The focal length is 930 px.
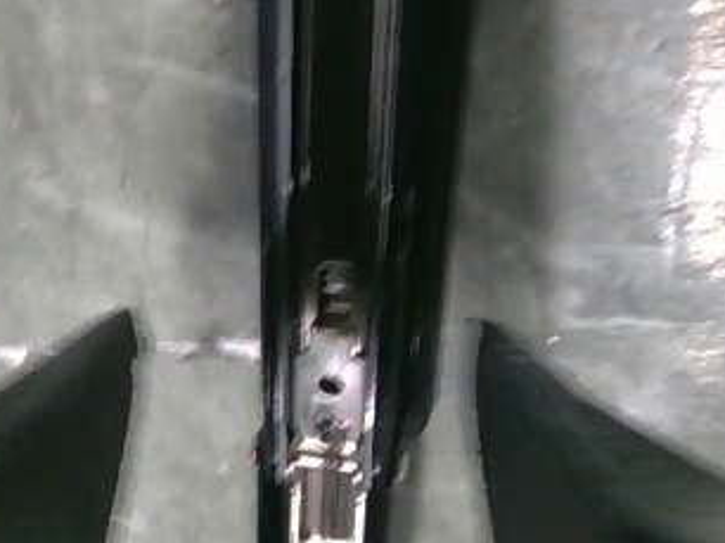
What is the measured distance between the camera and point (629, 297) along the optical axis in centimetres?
16.4

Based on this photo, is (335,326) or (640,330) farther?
(640,330)

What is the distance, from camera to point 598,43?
0.483 feet

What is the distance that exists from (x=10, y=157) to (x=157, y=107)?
31mm

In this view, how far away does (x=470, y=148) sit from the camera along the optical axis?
157 mm

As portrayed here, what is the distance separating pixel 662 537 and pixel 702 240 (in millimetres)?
100

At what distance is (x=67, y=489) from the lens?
0.109m

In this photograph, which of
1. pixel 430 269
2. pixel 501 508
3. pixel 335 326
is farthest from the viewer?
pixel 430 269

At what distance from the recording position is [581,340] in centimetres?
16.9

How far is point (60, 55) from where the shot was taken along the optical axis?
0.523 ft

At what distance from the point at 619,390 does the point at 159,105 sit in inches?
3.84

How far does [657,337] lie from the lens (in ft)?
0.547

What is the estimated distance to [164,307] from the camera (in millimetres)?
177

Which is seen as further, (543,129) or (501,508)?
(543,129)

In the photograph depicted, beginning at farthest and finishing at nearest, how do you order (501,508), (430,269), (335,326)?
(430,269)
(335,326)
(501,508)

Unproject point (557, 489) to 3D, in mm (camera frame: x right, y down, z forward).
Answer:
(19, 21, 90)

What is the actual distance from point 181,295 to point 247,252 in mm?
16

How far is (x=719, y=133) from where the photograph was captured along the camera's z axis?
151 mm

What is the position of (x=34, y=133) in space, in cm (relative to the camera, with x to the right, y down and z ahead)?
(-6.0, -2.5, 16.6)

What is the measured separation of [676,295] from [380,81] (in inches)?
2.84

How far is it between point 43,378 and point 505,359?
2.32 inches

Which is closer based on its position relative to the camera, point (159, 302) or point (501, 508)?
point (501, 508)

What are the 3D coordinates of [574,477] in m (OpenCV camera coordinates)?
(0.019, 0.019, 0.087)
